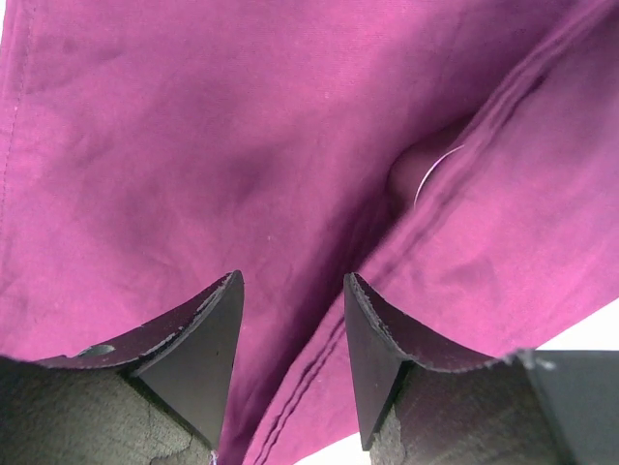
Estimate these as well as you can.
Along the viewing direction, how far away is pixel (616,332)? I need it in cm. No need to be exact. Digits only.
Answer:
35
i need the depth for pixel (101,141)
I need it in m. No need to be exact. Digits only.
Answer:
0.18
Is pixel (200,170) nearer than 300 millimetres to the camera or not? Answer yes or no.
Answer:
Yes.
